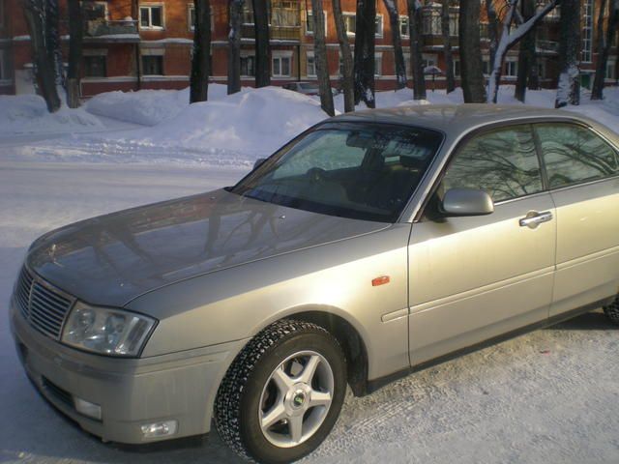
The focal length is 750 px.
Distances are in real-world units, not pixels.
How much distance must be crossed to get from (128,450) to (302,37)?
4909cm

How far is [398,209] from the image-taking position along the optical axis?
3842 mm

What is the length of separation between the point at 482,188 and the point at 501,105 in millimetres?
1005

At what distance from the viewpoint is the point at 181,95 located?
102 feet

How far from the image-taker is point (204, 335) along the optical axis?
3.05 metres

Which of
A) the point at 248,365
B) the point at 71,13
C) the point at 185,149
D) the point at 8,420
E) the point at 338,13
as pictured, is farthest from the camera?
the point at 71,13

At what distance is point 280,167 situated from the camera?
4805 mm

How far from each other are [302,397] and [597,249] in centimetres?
223

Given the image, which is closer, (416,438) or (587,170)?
(416,438)

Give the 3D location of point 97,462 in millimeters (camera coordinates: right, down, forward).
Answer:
(-956, 1039, 3367)

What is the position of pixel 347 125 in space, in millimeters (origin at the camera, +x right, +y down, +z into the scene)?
(242, -678, 4742)

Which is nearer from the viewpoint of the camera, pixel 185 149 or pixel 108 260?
pixel 108 260

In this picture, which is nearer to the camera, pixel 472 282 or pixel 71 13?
pixel 472 282

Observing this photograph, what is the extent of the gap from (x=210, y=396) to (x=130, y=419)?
33 cm

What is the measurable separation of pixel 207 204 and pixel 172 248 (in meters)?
0.94

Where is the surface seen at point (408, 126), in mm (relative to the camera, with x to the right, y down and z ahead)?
(581, -621, 4383)

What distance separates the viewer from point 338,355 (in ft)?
11.4

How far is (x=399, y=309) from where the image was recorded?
360cm

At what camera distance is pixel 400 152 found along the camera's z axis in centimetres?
423

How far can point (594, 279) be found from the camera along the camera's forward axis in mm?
4586

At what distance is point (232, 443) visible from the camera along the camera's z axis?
3.21 metres

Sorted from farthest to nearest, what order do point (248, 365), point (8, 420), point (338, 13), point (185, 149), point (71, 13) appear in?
point (71, 13) > point (338, 13) > point (185, 149) > point (8, 420) > point (248, 365)

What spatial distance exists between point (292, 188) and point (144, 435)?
1865mm
